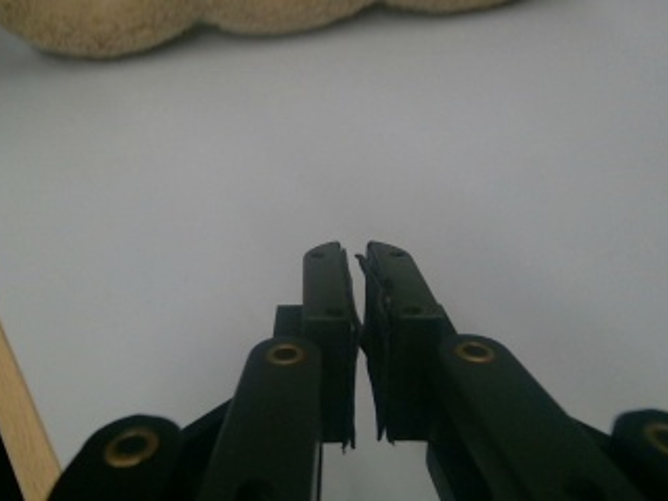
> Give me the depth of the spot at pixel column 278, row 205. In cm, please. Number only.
17.7
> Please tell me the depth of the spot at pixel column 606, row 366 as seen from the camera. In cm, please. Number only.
14.8
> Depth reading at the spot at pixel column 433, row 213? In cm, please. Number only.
17.5
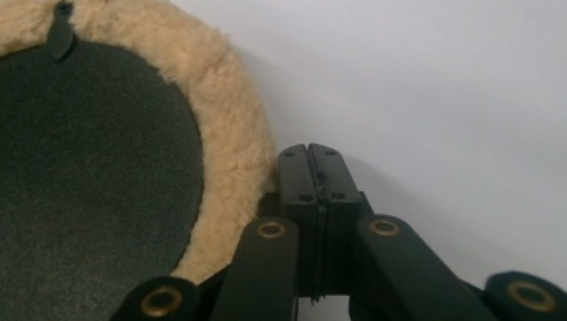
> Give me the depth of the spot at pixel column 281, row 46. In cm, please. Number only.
14.3
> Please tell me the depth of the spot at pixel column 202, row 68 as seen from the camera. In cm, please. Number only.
12.2
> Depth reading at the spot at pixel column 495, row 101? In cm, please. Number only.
13.5
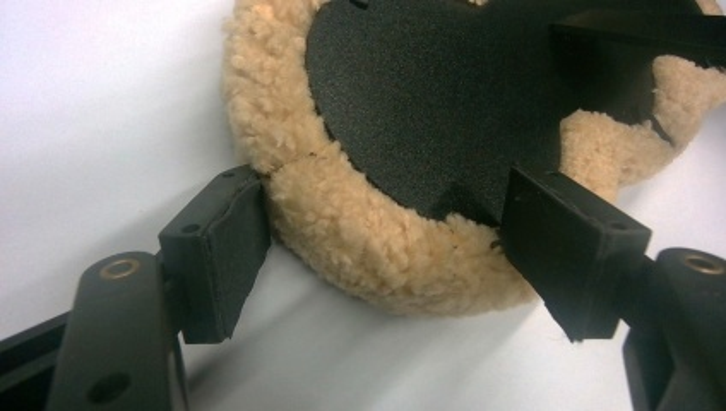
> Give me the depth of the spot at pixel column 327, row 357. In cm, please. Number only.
10.0
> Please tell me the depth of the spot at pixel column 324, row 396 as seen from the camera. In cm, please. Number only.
9.7
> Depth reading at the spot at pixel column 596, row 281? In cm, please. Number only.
6.8
